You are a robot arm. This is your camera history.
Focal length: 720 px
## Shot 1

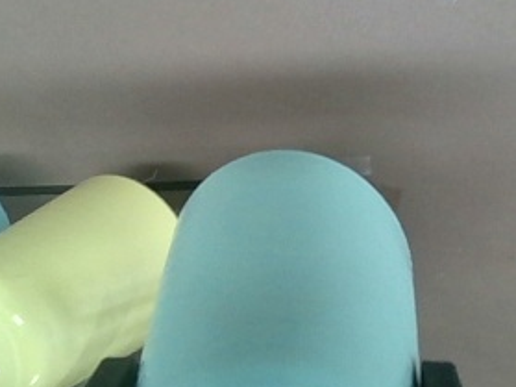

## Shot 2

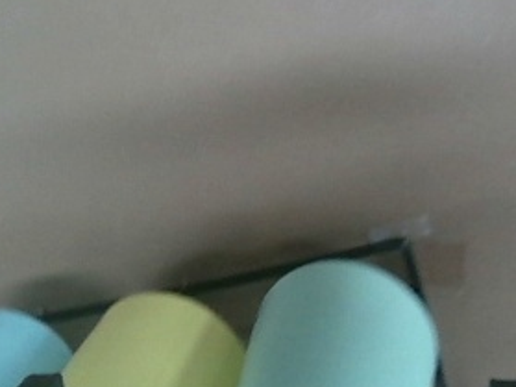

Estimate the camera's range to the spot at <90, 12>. 0.357 m
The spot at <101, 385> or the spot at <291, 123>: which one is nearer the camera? the spot at <101, 385>
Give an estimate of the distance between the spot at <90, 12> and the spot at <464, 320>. 0.246 m
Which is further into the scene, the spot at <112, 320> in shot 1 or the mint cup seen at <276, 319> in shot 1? the spot at <112, 320> in shot 1
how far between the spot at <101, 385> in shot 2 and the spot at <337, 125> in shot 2 0.165 m
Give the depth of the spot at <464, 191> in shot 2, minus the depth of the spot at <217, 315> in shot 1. 0.213 m
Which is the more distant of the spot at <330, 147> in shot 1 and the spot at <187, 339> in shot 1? the spot at <330, 147> in shot 1
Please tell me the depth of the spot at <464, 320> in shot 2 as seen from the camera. 0.369 m
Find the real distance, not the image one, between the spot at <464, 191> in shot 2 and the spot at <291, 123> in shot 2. 0.093 m
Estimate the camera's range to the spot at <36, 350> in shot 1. 0.248 m
